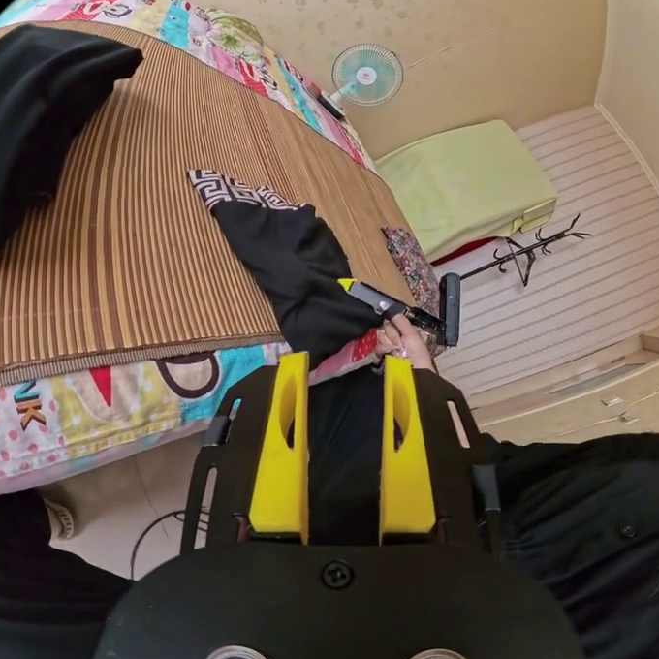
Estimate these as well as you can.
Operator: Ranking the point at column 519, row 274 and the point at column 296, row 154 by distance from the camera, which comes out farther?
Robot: The point at column 519, row 274 is more distant.
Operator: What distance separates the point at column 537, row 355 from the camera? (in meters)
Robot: Roughly 2.01 metres from the viewpoint.
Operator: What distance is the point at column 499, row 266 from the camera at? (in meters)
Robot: Somewhere near 2.00 metres.
